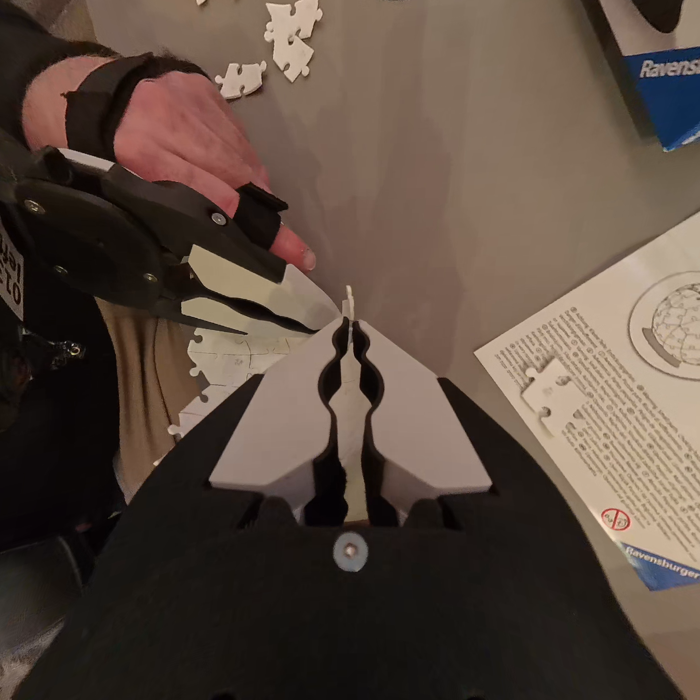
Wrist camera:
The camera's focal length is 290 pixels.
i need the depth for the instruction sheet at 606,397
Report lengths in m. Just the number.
0.153
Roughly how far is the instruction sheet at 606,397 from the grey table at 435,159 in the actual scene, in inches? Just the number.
6.5
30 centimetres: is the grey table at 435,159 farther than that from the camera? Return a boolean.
false
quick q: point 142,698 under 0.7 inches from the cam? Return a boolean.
false
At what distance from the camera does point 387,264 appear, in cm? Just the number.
19.3
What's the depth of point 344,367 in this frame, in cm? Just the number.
20.6
